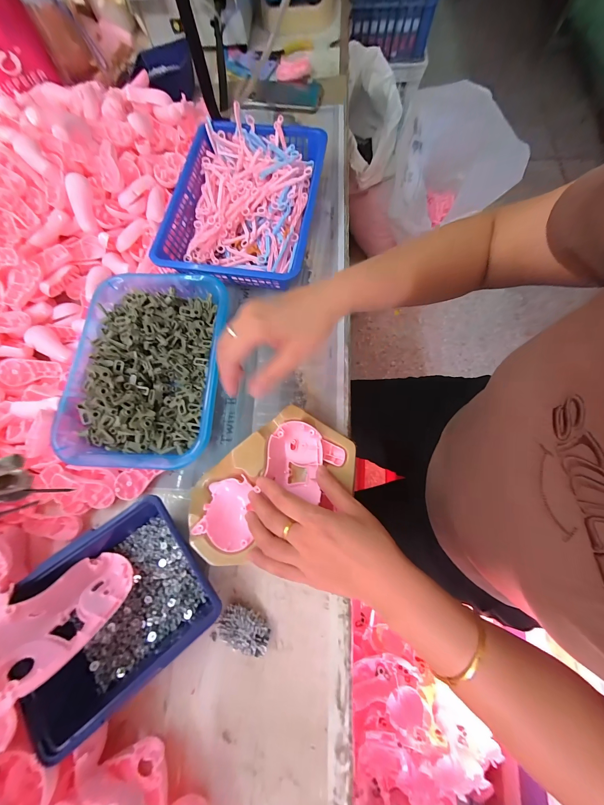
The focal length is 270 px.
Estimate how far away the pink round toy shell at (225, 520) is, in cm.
30.4
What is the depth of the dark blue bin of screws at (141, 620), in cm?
27.2
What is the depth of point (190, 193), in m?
0.40
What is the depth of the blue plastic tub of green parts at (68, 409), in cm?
35.0
